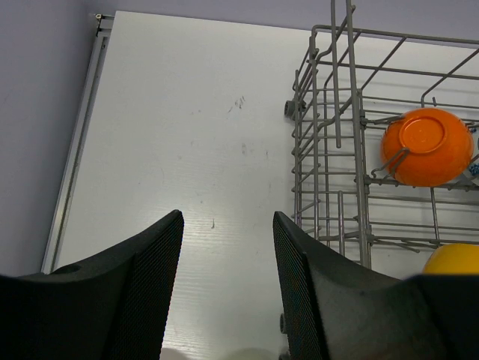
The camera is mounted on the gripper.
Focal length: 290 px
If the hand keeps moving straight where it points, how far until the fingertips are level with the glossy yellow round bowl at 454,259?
about 1.7 inches
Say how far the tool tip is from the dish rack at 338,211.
about 13.4 inches
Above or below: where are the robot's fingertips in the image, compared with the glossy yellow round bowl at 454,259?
above
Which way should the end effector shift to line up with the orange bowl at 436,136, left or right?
right
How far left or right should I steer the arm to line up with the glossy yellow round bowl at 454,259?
right by 8.6 inches
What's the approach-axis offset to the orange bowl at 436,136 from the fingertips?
about 8.2 inches
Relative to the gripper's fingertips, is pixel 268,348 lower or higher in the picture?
lower
